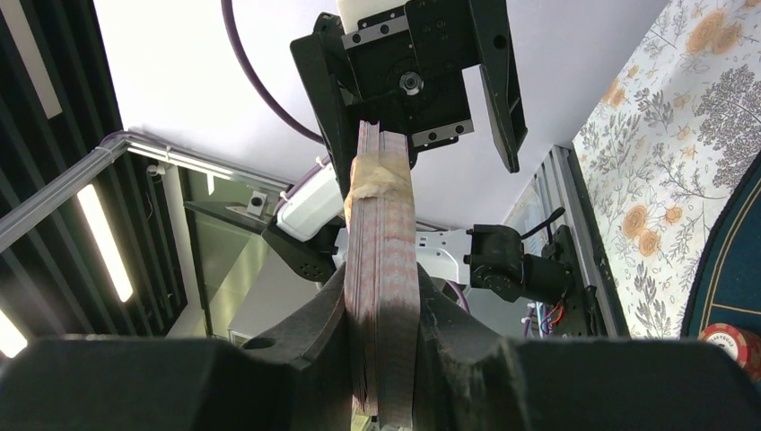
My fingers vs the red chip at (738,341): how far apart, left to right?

Estimate: 25.2 centimeters right.

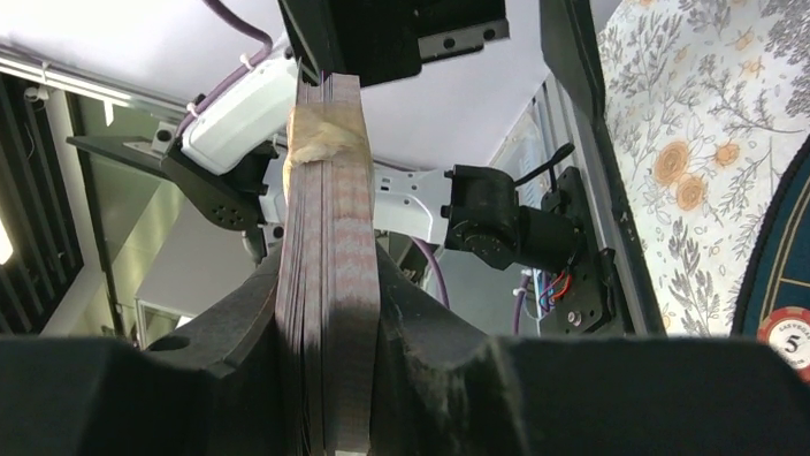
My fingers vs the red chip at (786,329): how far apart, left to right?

Estimate: 24.7 centimeters right.

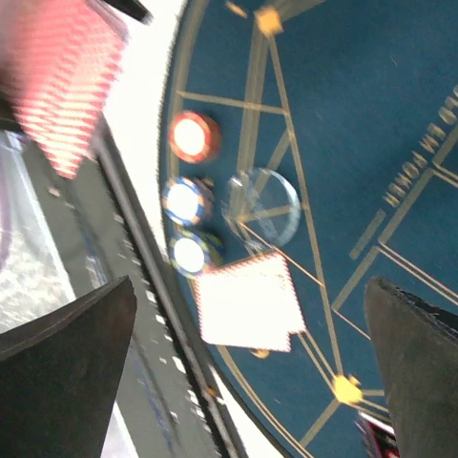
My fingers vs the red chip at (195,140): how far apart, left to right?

Estimate: 4.6 centimeters left.

